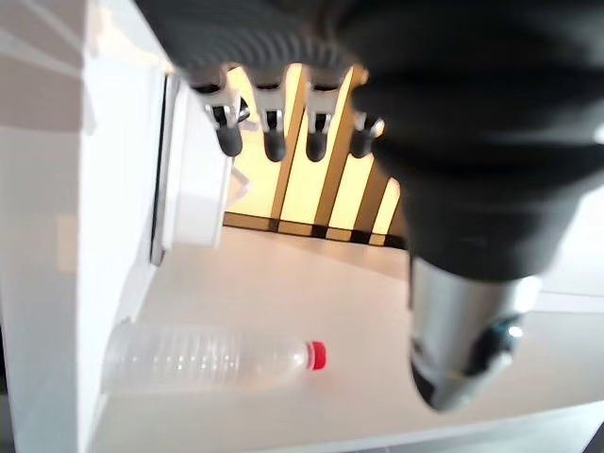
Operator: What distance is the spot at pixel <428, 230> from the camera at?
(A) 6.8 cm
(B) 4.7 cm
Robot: (A)
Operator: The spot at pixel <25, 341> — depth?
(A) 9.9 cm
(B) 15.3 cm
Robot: (B)
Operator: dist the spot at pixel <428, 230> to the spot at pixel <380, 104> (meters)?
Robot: 0.029 m
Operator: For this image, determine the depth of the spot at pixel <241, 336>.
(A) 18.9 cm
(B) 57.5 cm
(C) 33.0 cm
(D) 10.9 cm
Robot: (C)
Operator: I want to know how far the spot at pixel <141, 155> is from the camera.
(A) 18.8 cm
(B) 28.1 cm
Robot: (B)
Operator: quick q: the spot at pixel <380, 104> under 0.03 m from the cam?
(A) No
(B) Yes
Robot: (A)
